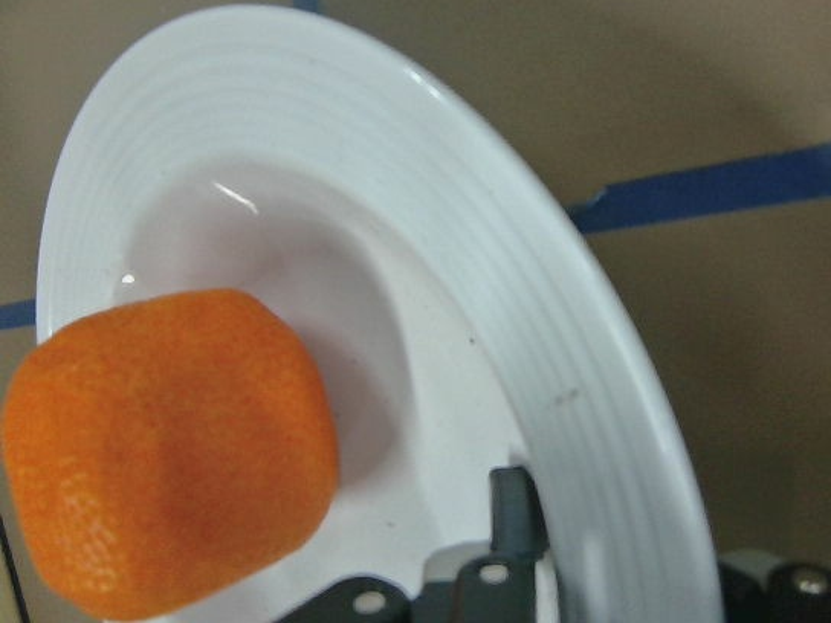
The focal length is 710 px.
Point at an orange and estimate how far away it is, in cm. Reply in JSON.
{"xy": [167, 448], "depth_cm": 14.3}
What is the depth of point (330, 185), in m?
0.135
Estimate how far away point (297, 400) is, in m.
0.154
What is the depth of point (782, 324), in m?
0.141
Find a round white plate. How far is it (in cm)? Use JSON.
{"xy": [460, 272], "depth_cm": 11.6}
